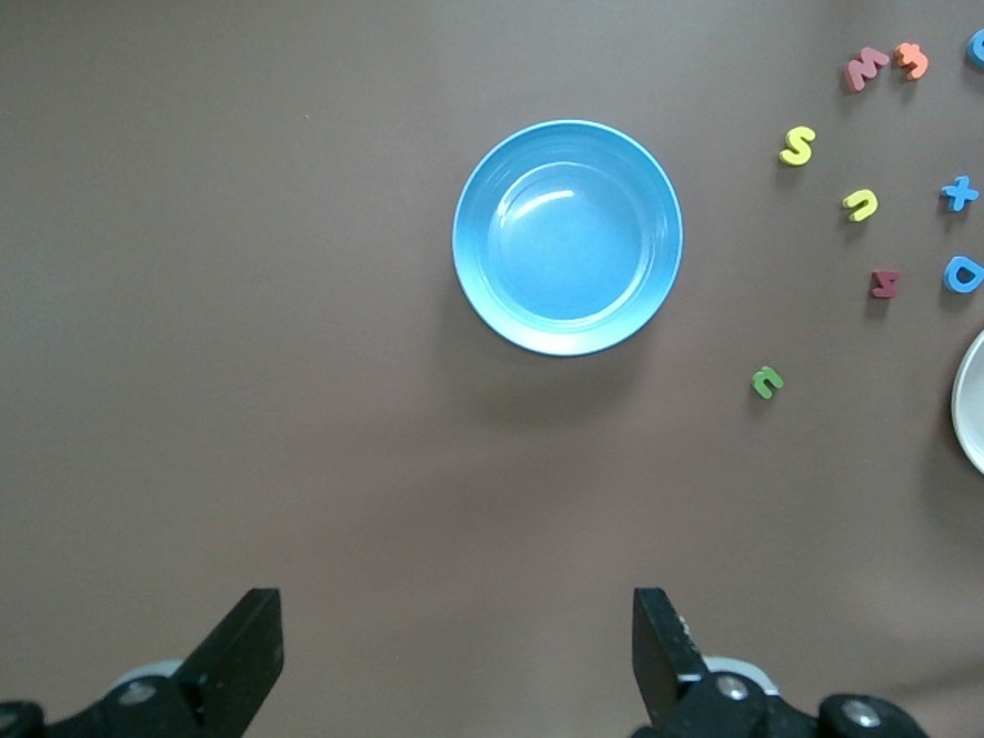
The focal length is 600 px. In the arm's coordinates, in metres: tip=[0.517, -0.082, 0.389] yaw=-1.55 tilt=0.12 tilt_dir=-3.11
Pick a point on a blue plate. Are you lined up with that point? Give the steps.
Blue plate: pixel (569, 226)
Where the gripper would land: (484, 353)
Offset right in the picture ~ 0.077 m
Offset up in the picture ~ 0.112 m
Picture right, in the arm's axes = (cos(yaw), sin(yaw)) = (cos(-1.55), sin(-1.55)) = (0.021, -1.000)
Picture up, in the arm's axes = (-sin(yaw), cos(yaw)) = (1.000, 0.021)
Move = offset right * picture right + offset up * picture up = 0.077 * (0.021, -1.000) + 0.112 * (1.000, 0.021) = (0.114, -0.075) m
Goal = tip + move = (0.517, -0.082) + (0.114, -0.075) = (0.631, -0.157) m
Length of the move = sqrt(0.114**2 + (-0.075)**2) = 0.136 m
Lined up (within 0.02 m)? 0.136 >= 0.02, so no
